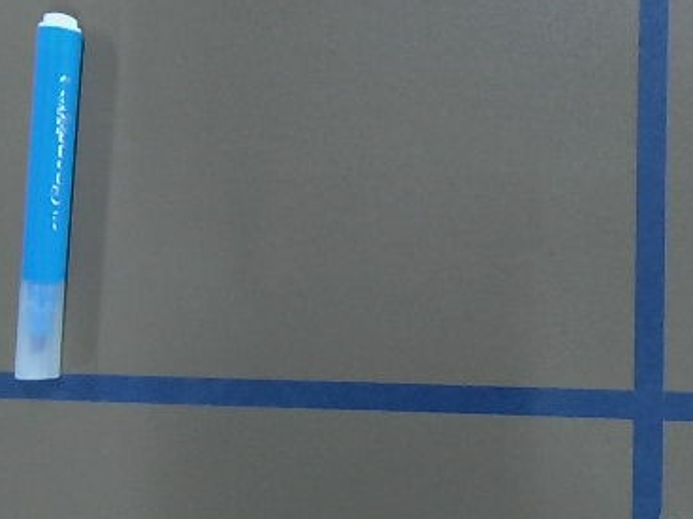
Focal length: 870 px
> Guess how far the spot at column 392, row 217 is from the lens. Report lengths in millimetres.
approximately 312 millimetres
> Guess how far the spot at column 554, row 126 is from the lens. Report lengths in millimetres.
approximately 302 millimetres
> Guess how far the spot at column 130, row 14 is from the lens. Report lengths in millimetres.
approximately 330 millimetres
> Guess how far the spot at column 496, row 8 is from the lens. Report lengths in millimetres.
approximately 306 millimetres
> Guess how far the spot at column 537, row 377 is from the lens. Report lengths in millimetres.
approximately 302 millimetres
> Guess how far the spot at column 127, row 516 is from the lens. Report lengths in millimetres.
approximately 327 millimetres
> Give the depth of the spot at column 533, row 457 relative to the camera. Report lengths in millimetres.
approximately 302 millimetres
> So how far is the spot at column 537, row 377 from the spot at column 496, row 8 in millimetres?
approximately 132 millimetres
